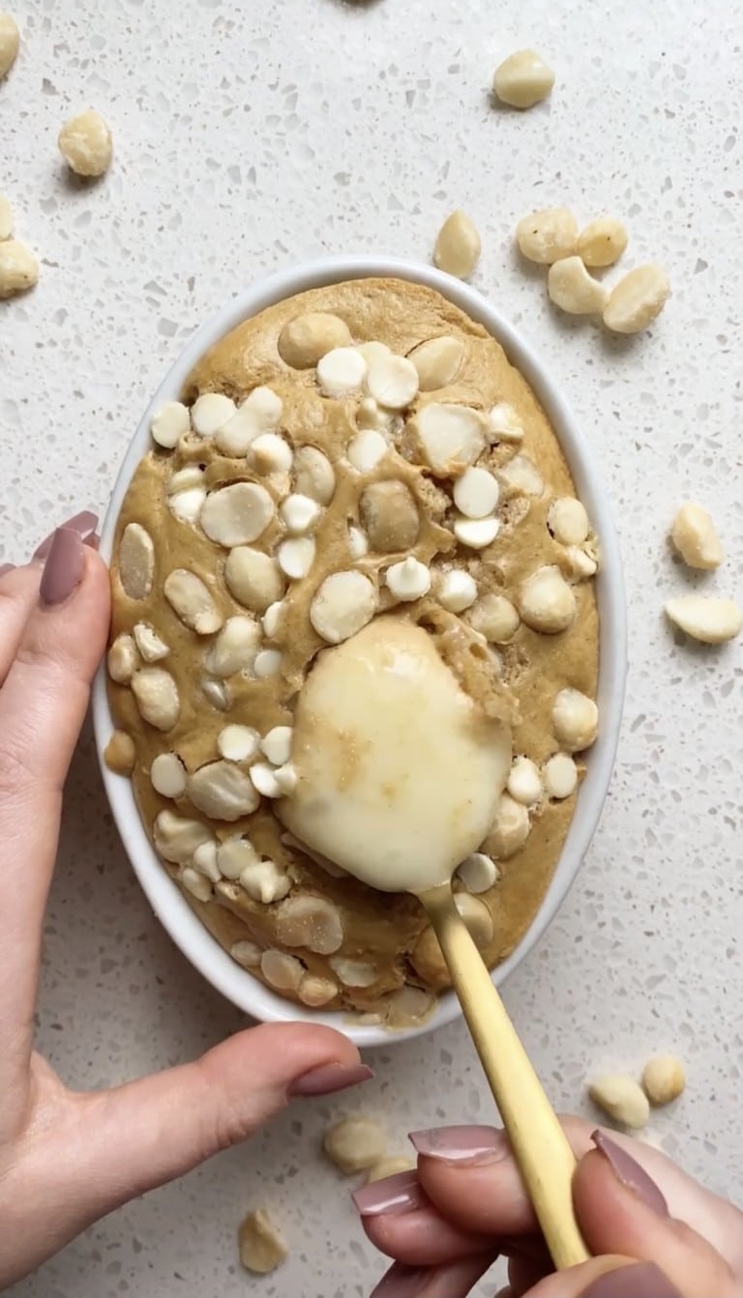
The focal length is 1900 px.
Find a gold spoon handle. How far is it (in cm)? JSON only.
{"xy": [511, 1084], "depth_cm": 38.9}
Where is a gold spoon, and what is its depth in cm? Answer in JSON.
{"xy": [412, 840], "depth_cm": 41.0}
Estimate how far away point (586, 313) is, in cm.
48.0
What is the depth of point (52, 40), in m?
0.49
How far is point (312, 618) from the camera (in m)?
0.42
